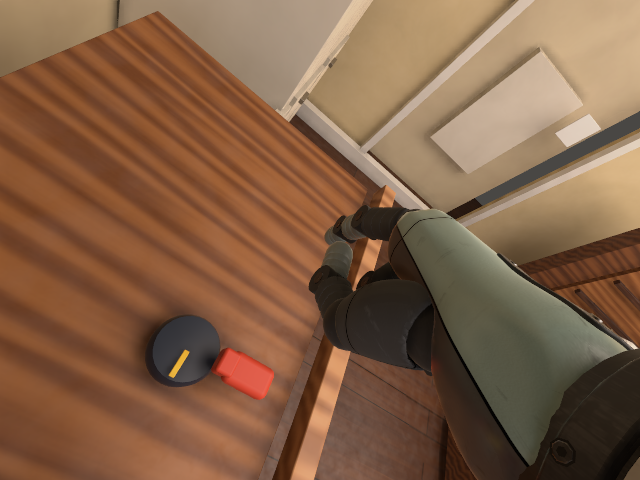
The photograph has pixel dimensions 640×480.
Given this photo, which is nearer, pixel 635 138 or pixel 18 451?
pixel 18 451

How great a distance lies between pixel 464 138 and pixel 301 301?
1995 mm

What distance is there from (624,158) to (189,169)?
232.2cm

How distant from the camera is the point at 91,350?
0.315 m

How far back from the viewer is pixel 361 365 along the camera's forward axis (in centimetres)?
163.4

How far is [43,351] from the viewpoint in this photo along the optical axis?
0.295 metres

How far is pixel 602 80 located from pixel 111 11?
2224mm

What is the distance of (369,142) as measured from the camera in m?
2.127

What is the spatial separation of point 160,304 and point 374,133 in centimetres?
199.7

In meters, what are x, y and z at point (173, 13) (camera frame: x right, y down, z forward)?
(-0.382, -0.590, 0.810)

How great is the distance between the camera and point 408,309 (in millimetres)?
95

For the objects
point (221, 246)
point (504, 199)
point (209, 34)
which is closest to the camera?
point (221, 246)

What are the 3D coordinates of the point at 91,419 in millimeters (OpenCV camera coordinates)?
(-217, 170, 295)

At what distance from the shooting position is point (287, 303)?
45.8 centimetres

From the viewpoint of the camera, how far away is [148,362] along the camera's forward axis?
31.9cm

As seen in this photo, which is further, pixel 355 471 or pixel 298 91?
pixel 355 471

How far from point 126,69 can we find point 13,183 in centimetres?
23.4

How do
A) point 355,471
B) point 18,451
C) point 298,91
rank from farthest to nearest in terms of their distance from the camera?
point 355,471, point 298,91, point 18,451

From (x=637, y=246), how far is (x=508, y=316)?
207.5 centimetres

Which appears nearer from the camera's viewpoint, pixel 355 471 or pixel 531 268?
pixel 355 471

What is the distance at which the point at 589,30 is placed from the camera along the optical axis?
1523mm

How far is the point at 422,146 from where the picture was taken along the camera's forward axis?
225.1 centimetres

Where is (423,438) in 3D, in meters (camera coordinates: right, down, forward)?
(0.557, 1.069, 1.673)
